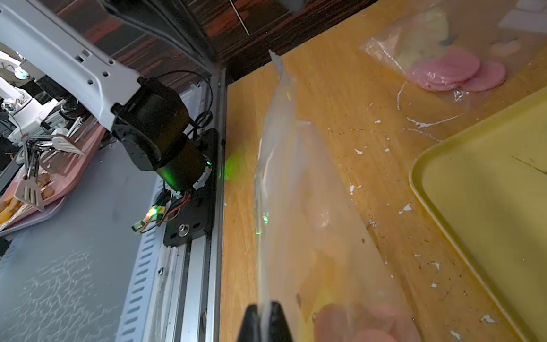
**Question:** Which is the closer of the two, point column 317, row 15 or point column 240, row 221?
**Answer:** point column 240, row 221

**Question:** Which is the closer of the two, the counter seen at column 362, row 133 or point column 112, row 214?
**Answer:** counter seen at column 362, row 133

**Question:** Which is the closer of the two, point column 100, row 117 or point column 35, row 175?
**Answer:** point column 100, row 117

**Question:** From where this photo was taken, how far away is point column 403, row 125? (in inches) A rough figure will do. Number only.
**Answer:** 14

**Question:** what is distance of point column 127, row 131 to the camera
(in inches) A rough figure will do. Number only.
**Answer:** 14

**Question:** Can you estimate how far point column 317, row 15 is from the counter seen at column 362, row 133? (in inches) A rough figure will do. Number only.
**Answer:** 15

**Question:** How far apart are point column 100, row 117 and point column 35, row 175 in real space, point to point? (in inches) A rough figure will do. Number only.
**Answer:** 18

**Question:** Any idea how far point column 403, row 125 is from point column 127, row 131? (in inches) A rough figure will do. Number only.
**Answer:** 12

